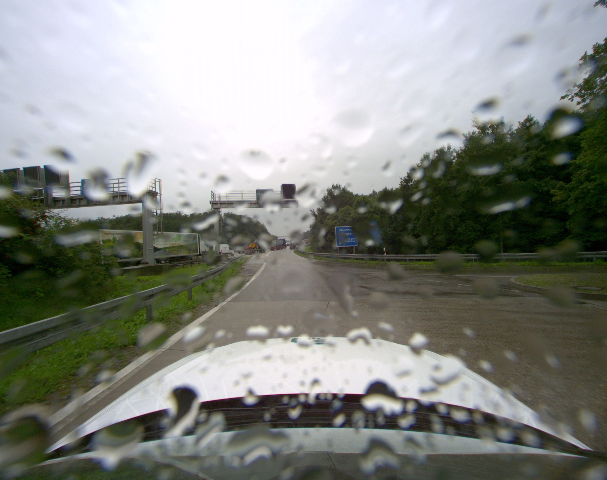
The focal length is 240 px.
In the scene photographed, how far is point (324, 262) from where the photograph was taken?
2795 centimetres

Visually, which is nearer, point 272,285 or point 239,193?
point 272,285

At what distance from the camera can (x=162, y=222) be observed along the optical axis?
19.5 metres

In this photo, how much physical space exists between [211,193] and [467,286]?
23.0m

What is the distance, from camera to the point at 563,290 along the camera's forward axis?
263 inches

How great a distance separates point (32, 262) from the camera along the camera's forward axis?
6.19 meters

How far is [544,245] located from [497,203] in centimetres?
560

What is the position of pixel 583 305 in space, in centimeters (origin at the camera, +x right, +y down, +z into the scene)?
(654, 151, 557)

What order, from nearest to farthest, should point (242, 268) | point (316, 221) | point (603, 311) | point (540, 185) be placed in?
point (603, 311)
point (242, 268)
point (540, 185)
point (316, 221)

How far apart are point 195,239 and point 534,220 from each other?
39.2m

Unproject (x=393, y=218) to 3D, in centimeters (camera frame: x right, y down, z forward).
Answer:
(1511, -360, 4071)

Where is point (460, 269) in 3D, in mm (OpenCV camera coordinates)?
(10562, 1954, 16192)

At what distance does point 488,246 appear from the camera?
2690 cm

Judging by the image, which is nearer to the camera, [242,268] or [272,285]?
[272,285]

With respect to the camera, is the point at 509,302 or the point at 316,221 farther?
the point at 316,221

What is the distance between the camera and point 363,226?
104 feet

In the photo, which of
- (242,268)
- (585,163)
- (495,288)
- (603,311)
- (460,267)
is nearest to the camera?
(603,311)

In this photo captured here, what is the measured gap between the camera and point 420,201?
35.3 m

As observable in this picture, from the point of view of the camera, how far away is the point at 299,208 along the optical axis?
26.1 metres

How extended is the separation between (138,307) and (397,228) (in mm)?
39711

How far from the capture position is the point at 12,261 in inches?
236

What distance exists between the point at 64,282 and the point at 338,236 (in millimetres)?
23964

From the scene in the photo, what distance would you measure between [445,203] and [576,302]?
79.9 feet
